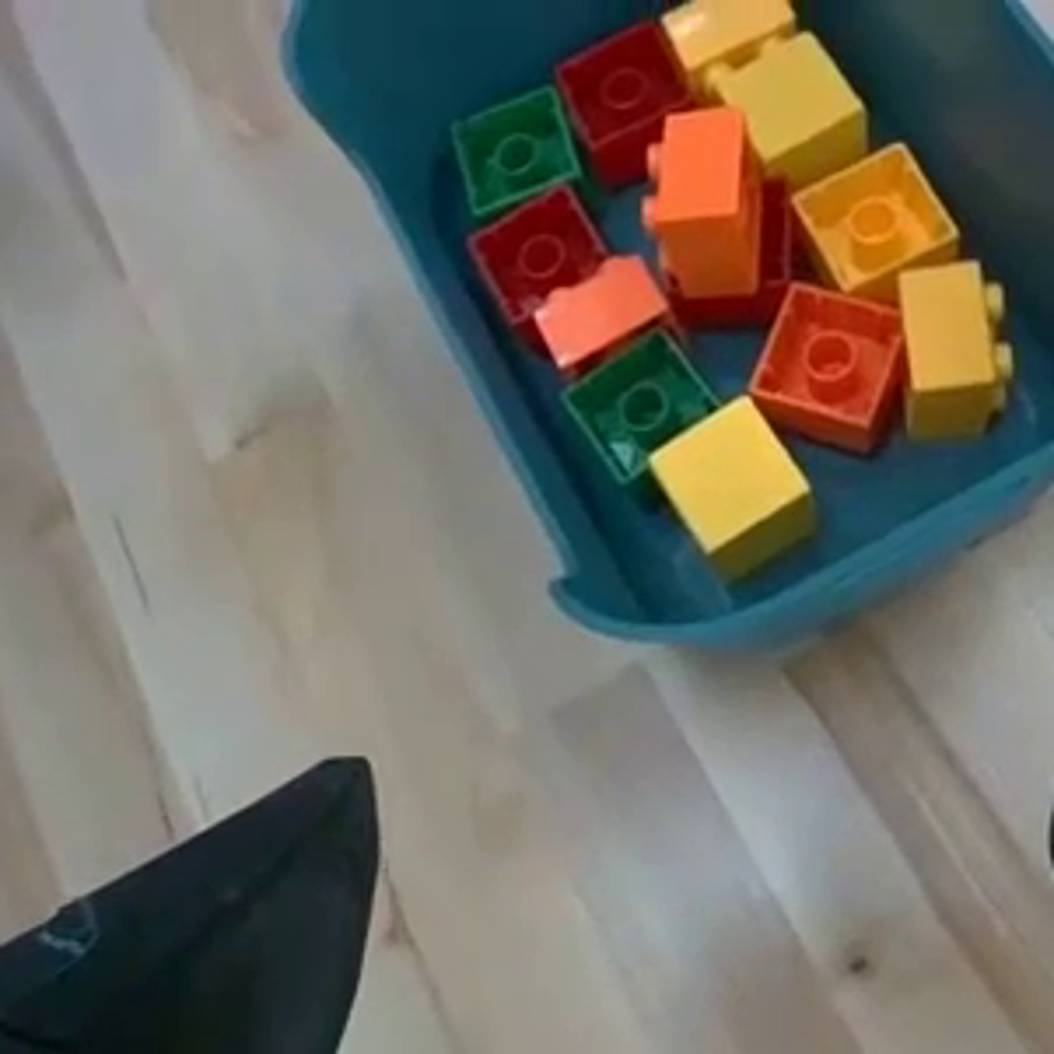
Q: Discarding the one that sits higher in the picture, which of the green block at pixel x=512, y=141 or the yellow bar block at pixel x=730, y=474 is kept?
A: The yellow bar block.
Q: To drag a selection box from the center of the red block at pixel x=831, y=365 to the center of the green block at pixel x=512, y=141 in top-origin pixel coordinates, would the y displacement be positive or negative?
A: Negative.
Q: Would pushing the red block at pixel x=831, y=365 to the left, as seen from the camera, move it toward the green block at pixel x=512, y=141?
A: Yes.
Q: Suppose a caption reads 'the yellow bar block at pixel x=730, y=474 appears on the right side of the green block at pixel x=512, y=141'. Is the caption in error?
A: No.
